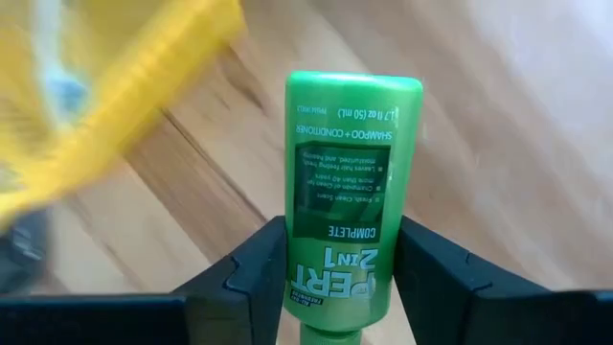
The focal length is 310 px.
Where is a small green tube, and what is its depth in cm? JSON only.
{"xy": [351, 111], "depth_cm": 7.8}
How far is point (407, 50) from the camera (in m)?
0.150
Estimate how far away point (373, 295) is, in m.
0.092
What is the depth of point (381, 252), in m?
0.089
